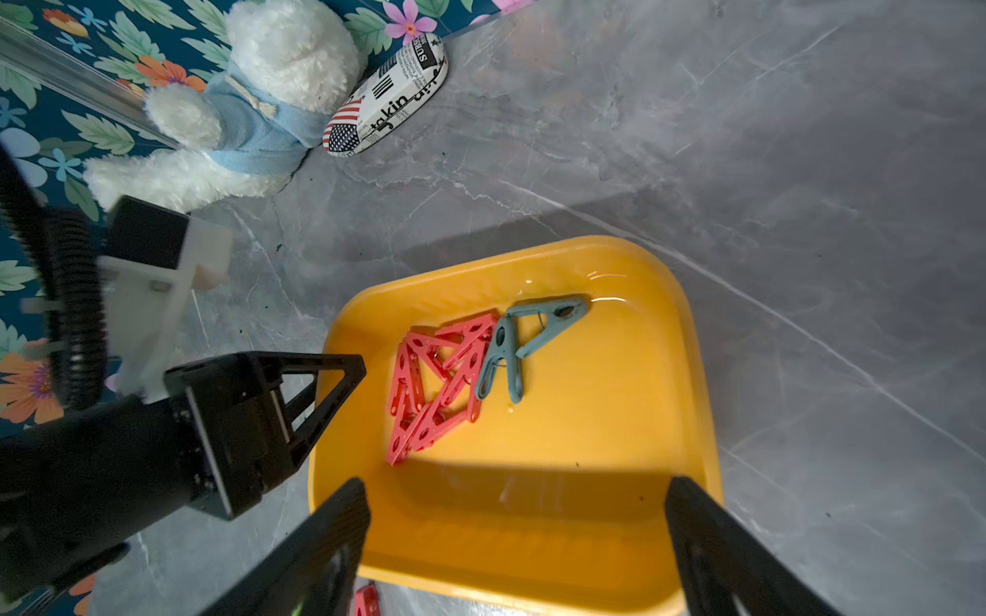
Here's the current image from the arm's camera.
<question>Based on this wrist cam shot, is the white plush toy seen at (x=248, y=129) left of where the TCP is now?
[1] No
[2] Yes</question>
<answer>[2]</answer>
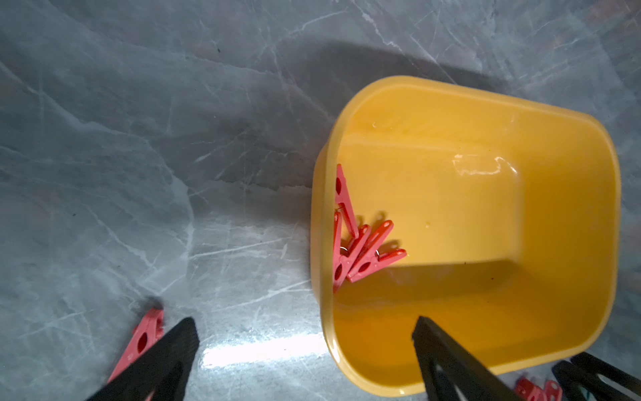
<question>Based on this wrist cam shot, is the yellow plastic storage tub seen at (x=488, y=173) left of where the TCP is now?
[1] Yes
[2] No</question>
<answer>[2]</answer>
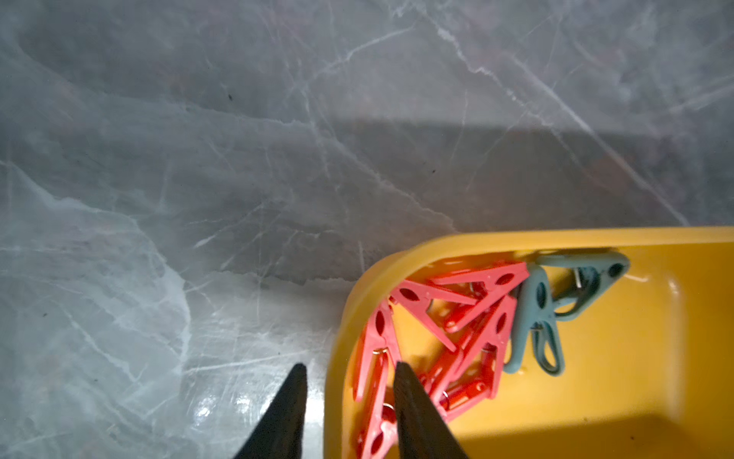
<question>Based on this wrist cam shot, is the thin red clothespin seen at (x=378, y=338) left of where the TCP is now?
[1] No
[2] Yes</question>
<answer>[1]</answer>
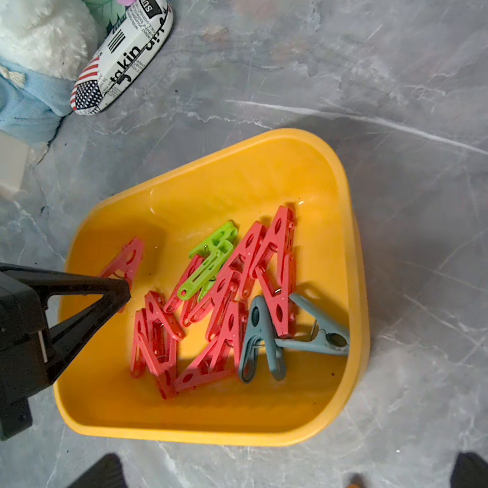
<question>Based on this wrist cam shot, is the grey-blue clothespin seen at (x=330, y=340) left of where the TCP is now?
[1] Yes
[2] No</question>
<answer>[2]</answer>
